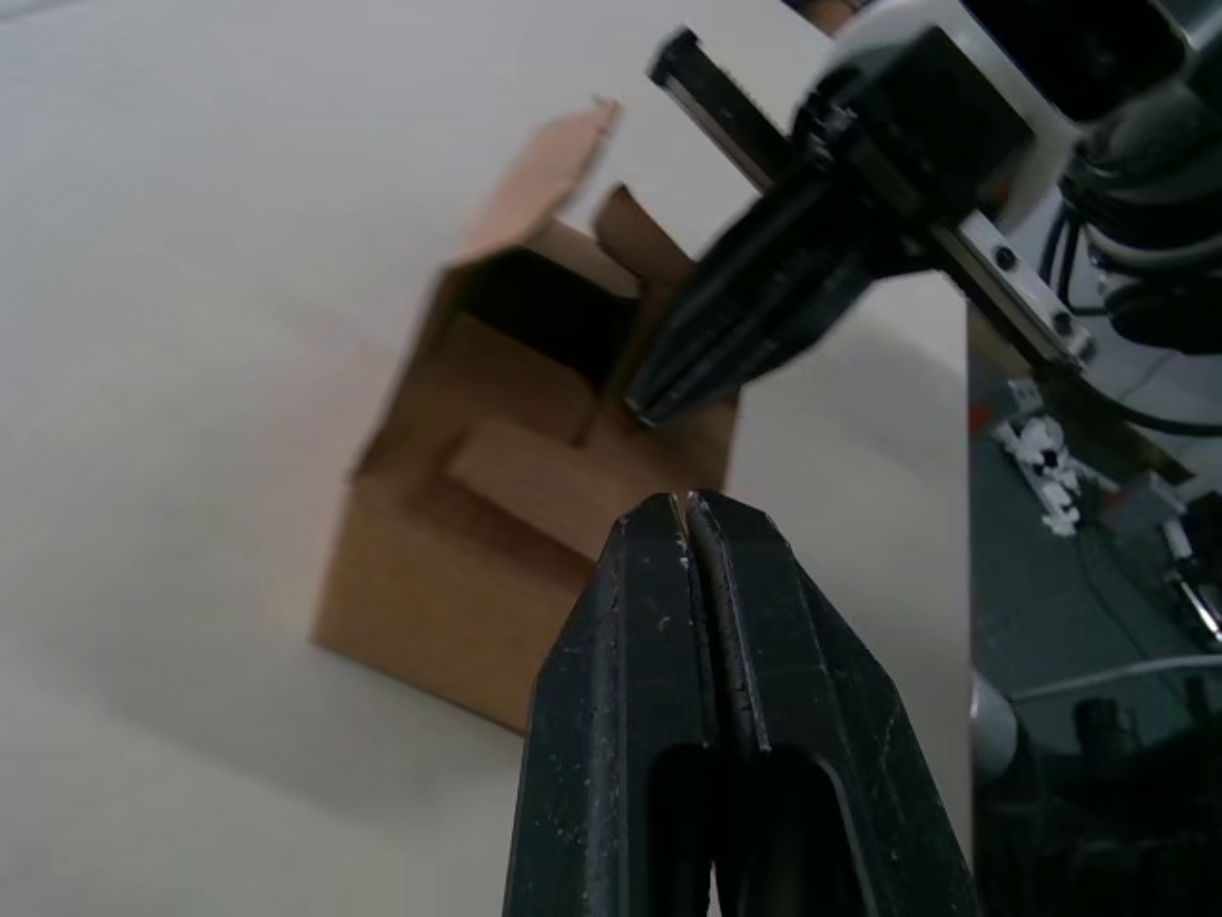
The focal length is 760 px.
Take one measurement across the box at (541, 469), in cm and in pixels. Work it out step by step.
Actual size: about 12.1 cm
Endpoints: (442, 696), (650, 220)
Size in pixels = sqrt((650 - 442)^2 + (696 - 220)^2) = 519 px
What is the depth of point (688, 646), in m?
0.06
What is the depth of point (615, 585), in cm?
7.2
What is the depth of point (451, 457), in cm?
14.3
